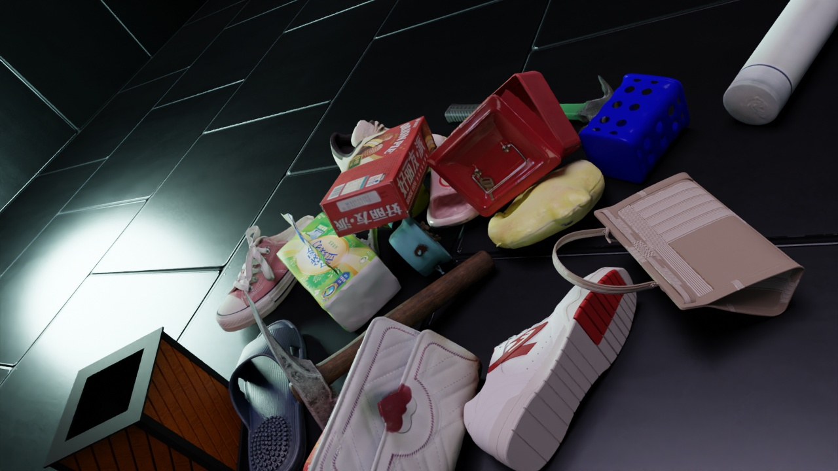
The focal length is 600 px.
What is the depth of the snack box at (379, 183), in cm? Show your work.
Opposite edges: (320, 203), (428, 160)
Real span across the view ≈ 17.2 cm
Apparent span = √((428 − 320)² + (203 − 160)²) = 116 px
Distance = focal length × real span / apparent span = 600 × 17.2 / 116 = 89.0 cm
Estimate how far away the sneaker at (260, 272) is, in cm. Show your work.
Opposite edges: (290, 225), (254, 324)
Real span across the view ≈ 17.3 cm
Apparent span = √((290 − 254)² + (324 − 225)²) = 105 px
Distance = focal length × real span / apparent span = 600 × 17.3 / 105 = 98.9 cm
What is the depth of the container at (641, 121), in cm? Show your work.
Opposite edges: (678, 80), (604, 175)
Real span across the view ≈ 15.7 cm
Apparent span = √((678 − 604)² + (175 − 80)²) = 120 px
Distance = focal length × real span / apparent span = 600 × 15.7 / 120 = 78.5 cm
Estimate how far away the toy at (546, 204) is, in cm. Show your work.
Opposite edges: (495, 244), (601, 172)
Real span across the view ≈ 16.6 cm
Apparent span = √((601 − 495)² + (244 − 172)²) = 128 px
Distance = focal length × real span / apparent span = 600 × 16.6 / 128 = 77.8 cm
